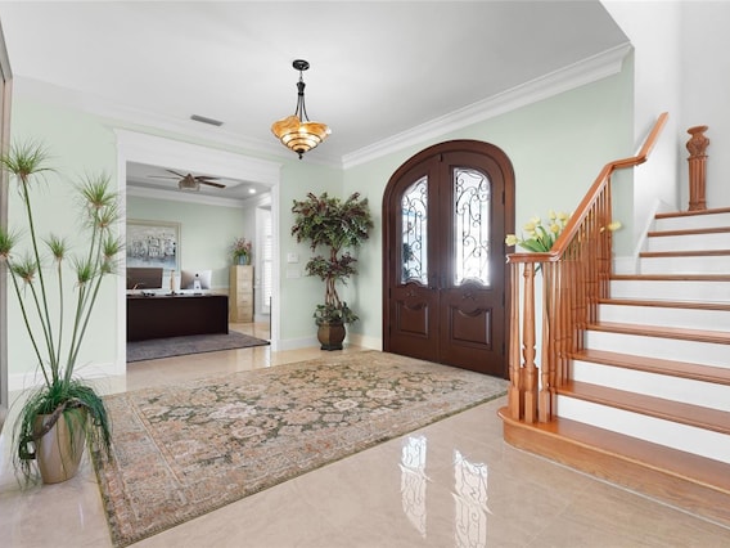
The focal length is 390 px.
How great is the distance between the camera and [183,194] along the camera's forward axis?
8219 mm

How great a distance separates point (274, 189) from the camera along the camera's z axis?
5.39m

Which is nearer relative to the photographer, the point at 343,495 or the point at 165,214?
the point at 343,495

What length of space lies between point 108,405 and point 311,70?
3.24m

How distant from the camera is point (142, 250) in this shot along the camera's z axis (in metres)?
7.83

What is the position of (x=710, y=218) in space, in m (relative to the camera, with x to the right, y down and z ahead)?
(3.02, -0.49, 3.33)

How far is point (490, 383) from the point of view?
12.1ft

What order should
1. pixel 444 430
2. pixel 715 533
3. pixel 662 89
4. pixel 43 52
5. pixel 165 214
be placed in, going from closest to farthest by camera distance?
pixel 715 533 → pixel 444 430 → pixel 43 52 → pixel 662 89 → pixel 165 214

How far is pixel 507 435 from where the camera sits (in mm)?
2390

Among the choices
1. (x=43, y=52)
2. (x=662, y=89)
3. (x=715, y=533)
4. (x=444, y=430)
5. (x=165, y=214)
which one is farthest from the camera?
(x=165, y=214)

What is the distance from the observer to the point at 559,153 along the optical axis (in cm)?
356

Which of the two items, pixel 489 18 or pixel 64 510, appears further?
pixel 489 18

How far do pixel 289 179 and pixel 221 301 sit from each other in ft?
8.75

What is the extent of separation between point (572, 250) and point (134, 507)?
9.45 feet

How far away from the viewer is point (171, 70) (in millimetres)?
3411

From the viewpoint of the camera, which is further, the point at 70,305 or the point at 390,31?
the point at 70,305

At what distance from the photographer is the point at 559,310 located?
7.99 ft

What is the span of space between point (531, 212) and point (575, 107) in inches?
38.9

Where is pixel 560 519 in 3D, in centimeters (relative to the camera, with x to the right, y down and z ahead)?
(84, 105, 165)

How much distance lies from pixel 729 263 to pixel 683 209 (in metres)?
1.70

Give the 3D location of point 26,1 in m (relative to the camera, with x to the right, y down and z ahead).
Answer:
(-2.23, -1.79, 2.58)

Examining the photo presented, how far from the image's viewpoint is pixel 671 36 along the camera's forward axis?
13.3 feet

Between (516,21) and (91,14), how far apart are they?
2983mm
